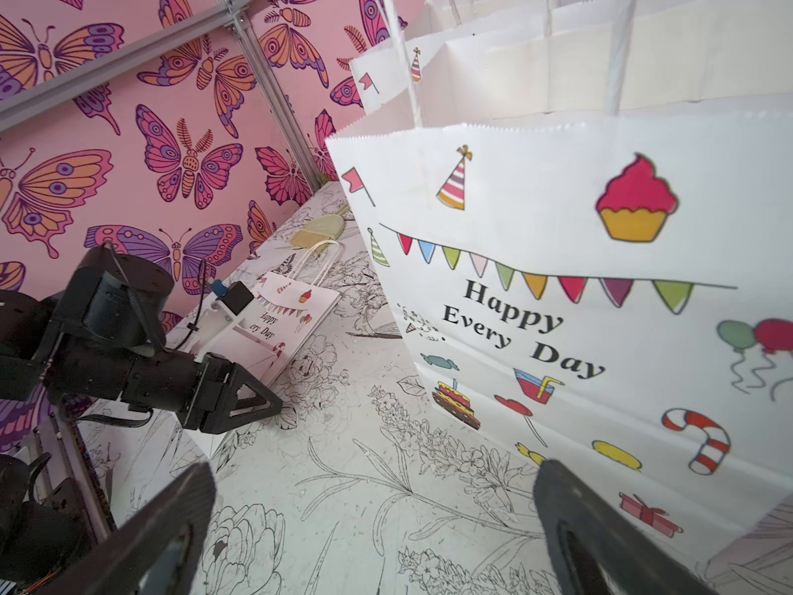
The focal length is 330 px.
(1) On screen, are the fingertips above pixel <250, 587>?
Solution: yes
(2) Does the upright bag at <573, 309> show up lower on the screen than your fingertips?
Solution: no
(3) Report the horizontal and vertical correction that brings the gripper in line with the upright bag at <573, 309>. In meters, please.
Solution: right 0.088 m, up 0.016 m
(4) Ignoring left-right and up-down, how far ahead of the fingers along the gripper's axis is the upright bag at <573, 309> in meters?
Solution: 0.067 m
